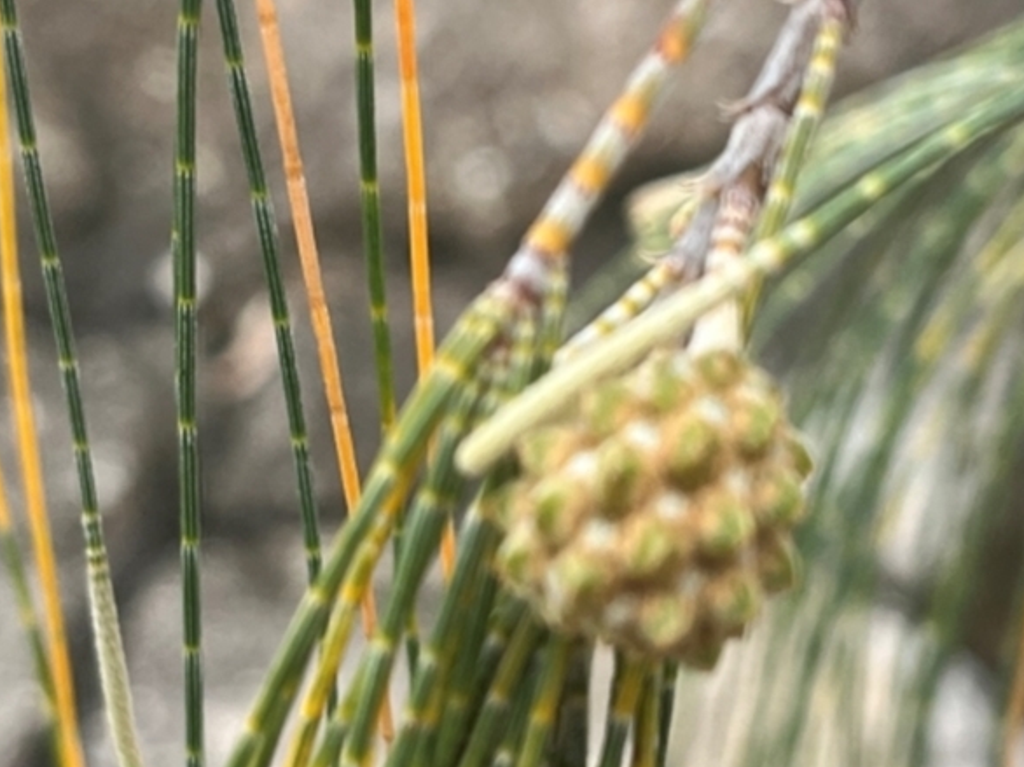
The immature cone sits 0.085 m from the camera.
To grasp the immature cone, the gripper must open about 0.013 m.
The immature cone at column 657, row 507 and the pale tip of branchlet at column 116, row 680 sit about 0.037 m from each other.
